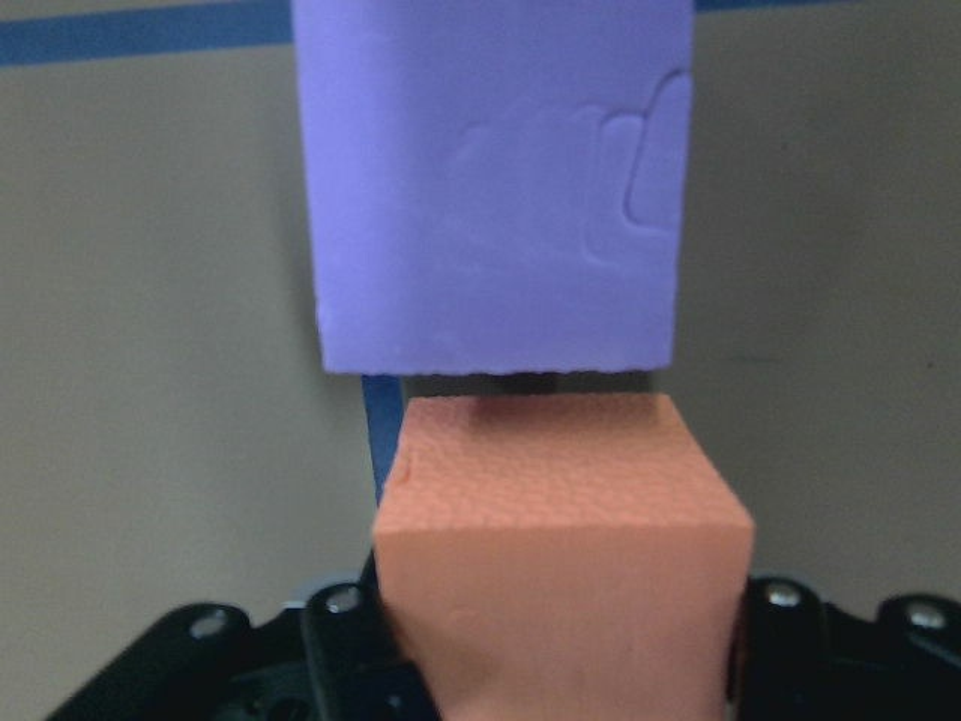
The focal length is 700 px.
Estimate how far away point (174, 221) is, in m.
0.171
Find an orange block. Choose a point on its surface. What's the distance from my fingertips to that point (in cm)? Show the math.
Where the fingertips would meet: at (543, 528), depth ≈ 15.9 cm
Orange block: at (557, 564), depth ≈ 10.8 cm
Ahead = object depth - fingertip depth = 10.8 - 15.9 = -5.1 cm
Right of the fingertips ≈ -0.1 cm
Down from the fingertips ≈ -0.7 cm
Straight-line distance = √(ahead² + right² + down²) = √((-5.1)² + (-0.1)² + (-0.7)²) = 5.1 cm
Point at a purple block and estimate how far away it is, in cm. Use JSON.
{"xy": [496, 182], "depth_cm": 10.6}
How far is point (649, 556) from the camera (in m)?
0.108
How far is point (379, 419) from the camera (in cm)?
18.4
